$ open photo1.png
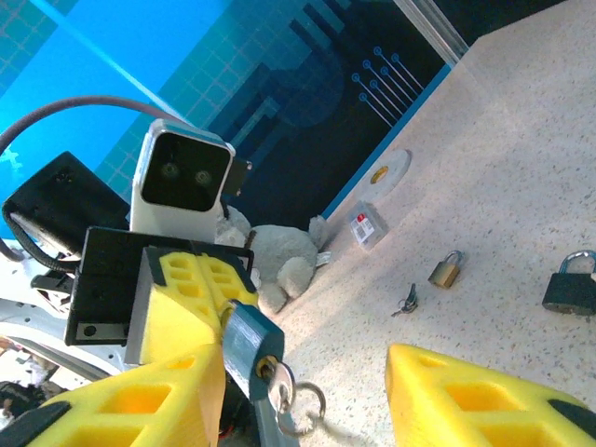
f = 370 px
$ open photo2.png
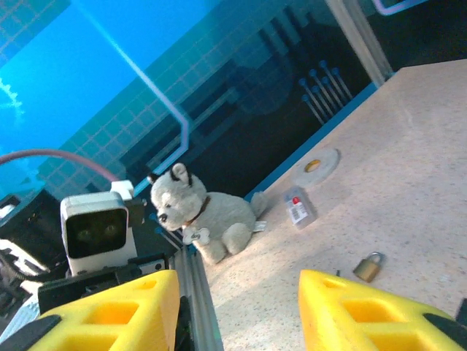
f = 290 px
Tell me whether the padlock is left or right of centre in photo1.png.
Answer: right
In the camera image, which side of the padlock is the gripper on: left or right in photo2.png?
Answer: left
